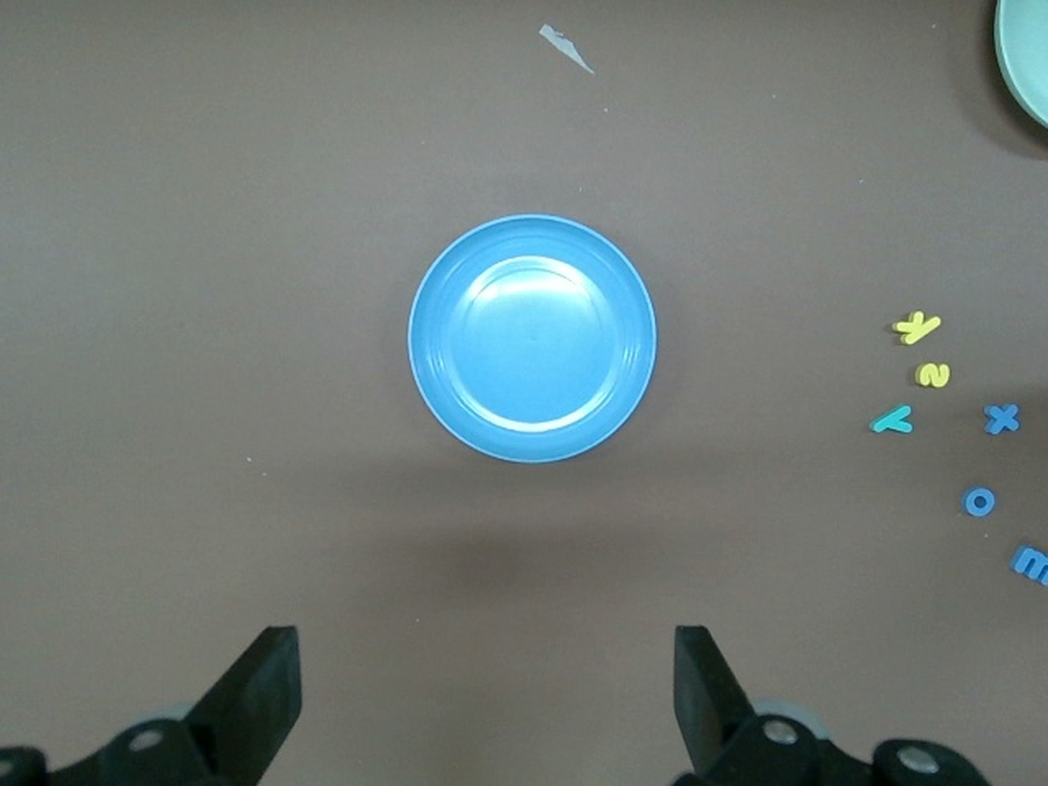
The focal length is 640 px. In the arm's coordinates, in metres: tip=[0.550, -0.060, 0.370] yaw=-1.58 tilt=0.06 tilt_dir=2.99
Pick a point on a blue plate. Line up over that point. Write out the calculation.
Blue plate: at (533, 318)
Where the gripper would land: (520, 411)
Offset right in the image ~ 0.011 m
Offset up in the image ~ 0.076 m
Image right, in the arm's axes = (cos(yaw), sin(yaw)) = (cos(-1.58), sin(-1.58)) = (-0.009, -1.000)
Image up, in the arm's axes = (-sin(yaw), cos(yaw)) = (1.000, -0.009)
Move = offset right * image right + offset up * image up = 0.011 * (-0.009, -1.000) + 0.076 * (1.000, -0.009) = (0.076, -0.012) m
Target = tip + move = (0.550, -0.060) + (0.076, -0.012) = (0.626, -0.072) m
Length of the move = sqrt(0.076**2 + (-0.012)**2) = 0.077 m
Lined up to begin with (within 0.02 m)? 0.077 >= 0.02, so no
